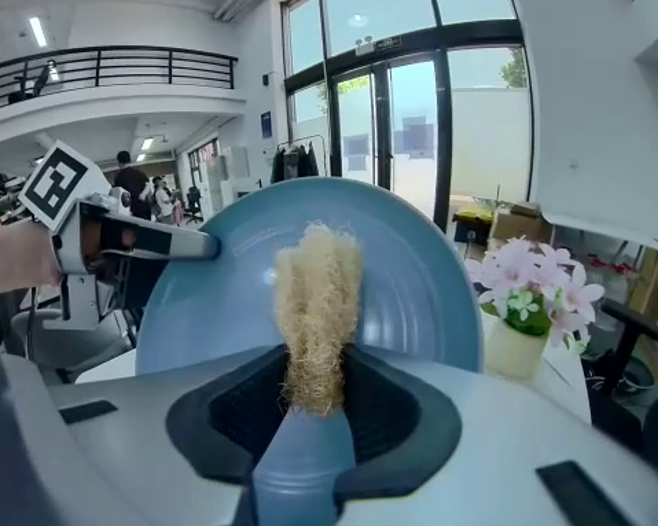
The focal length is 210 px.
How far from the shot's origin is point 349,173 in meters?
2.91

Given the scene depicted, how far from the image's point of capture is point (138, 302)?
170 mm

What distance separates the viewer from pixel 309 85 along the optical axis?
2.61m

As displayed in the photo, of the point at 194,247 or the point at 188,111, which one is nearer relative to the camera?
the point at 194,247

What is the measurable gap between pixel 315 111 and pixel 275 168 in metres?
1.13

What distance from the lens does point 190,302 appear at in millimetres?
177

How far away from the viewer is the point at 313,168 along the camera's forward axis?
2.81 metres

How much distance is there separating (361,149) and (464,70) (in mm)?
1641

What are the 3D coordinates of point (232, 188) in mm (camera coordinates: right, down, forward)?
(-1925, -1468, 3731)

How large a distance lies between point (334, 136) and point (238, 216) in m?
3.16

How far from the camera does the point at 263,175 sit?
11.839 ft

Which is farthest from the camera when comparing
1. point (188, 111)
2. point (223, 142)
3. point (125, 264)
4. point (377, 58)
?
point (223, 142)

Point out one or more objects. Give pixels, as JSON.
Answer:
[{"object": "pink flowers", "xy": [528, 287]}]

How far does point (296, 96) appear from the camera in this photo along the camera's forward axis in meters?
2.89

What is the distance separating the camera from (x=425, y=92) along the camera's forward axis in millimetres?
1878

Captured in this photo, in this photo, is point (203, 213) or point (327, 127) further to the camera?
point (203, 213)

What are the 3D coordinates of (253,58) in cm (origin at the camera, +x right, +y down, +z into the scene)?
(-138.0, -381.7, 266.3)

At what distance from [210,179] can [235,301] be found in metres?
4.99
